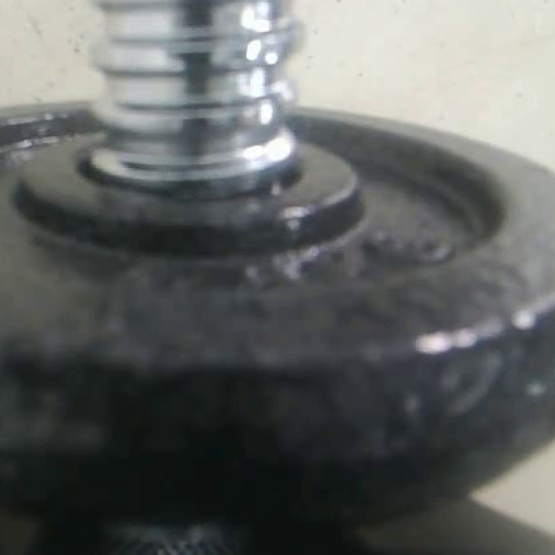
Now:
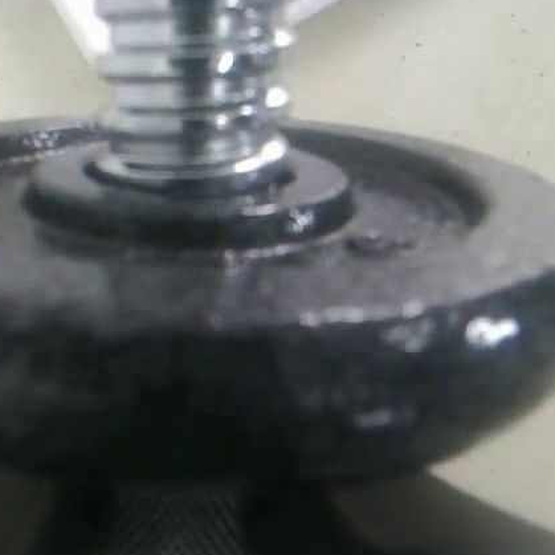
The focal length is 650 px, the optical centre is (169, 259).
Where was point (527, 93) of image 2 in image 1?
out of view
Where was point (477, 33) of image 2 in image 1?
out of view
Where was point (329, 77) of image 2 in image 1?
out of view
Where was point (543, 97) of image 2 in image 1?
out of view
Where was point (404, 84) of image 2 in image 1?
out of view
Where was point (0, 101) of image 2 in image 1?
out of view
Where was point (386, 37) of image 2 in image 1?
out of view
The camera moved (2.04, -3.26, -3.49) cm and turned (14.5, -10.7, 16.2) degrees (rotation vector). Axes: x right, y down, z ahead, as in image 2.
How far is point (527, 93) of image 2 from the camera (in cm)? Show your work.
Same point in image 1: out of view, so can't triangulate
Estimated depth ≈ 26.0 cm
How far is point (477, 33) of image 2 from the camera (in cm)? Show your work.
Same point in image 1: out of view, so can't triangulate
Estimated depth ≈ 27.0 cm
